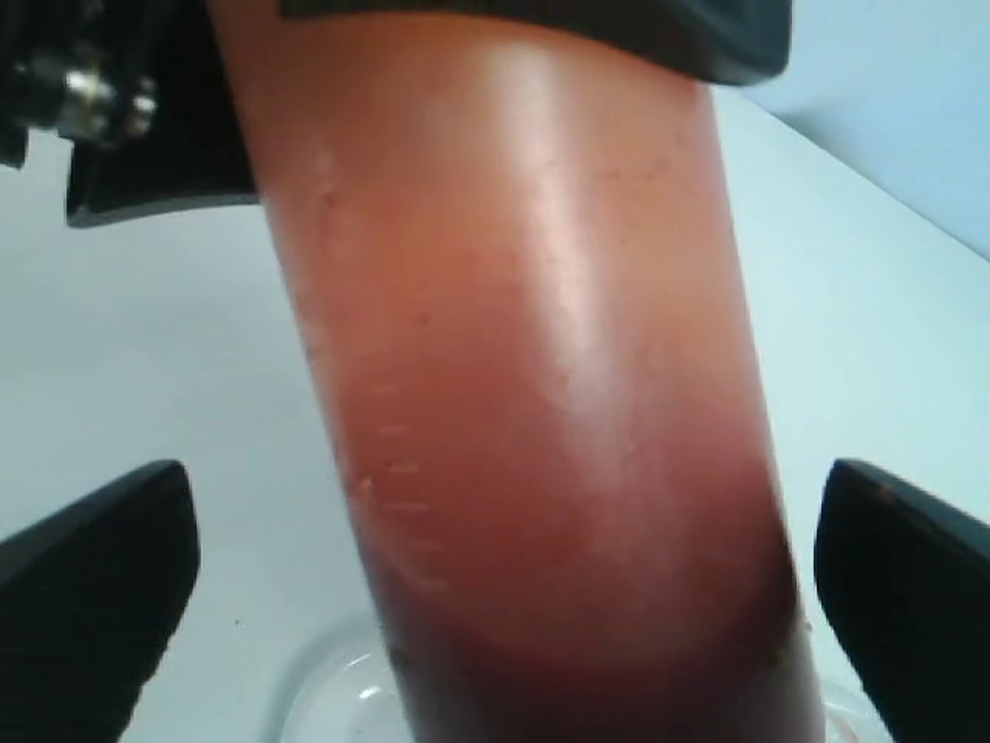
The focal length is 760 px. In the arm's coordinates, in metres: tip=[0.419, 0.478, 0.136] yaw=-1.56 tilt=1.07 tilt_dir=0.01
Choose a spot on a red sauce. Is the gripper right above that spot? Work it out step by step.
Red sauce: pixel (497, 205)
Spot straight below the gripper: (503, 552)
Error right in the picture ≈ -0.003 m
Error up in the picture ≈ 0.014 m
Picture right, in the arm's axes = (cos(yaw), sin(yaw)) = (cos(-1.56), sin(-1.56)) = (0.011, -1.000)
Picture up, in the arm's axes = (-sin(yaw), cos(yaw)) = (1.000, 0.011)
Move = error right * picture right + error up * picture up = -0.003 * (0.011, -1.000) + 0.014 * (1.000, 0.011) = (0.014, 0.003) m
Goal = tip + move = (0.419, 0.478) + (0.014, 0.003) = (0.433, 0.481) m
Length of the move = sqrt(0.014^2 + 0.003^2) = 0.014 m
Lined up (within 0.02 m)? 0.014 < 0.02, so yes
